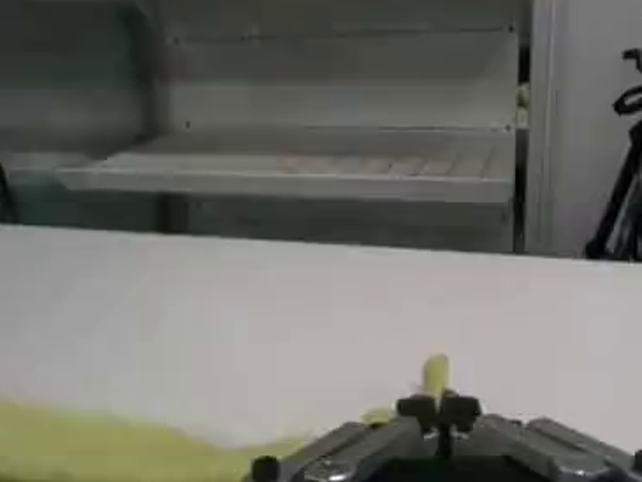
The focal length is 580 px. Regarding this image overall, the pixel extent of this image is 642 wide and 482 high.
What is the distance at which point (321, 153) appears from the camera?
119.7cm

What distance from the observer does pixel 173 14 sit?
1.458 m

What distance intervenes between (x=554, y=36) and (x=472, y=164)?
1.290 ft

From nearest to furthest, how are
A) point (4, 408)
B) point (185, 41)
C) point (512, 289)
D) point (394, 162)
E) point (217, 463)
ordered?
point (217, 463) → point (4, 408) → point (512, 289) → point (394, 162) → point (185, 41)

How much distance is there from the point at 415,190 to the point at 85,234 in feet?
1.652

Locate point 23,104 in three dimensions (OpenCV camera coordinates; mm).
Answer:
(-565, -260, 1264)

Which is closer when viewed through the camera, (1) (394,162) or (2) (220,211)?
(1) (394,162)

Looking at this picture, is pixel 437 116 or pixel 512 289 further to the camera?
pixel 437 116

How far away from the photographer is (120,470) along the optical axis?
30.0 cm

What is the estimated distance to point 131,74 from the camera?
1491 mm

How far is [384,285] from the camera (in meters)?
0.465

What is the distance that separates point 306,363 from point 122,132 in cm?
122.2

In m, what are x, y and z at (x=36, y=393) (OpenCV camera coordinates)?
(-0.170, 0.093, 0.380)

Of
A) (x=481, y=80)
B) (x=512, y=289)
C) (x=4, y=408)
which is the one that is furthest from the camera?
(x=481, y=80)

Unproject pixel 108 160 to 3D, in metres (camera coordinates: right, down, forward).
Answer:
(-0.440, -0.166, 1.345)

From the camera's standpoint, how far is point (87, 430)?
0.336 metres

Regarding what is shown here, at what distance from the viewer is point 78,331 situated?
451 millimetres

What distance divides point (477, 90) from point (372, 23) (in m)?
0.266

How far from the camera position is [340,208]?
142.6 centimetres

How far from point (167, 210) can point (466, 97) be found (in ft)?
2.675

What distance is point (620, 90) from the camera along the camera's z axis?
1188mm

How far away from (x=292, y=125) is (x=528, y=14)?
78.1cm

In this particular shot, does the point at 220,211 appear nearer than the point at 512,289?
No
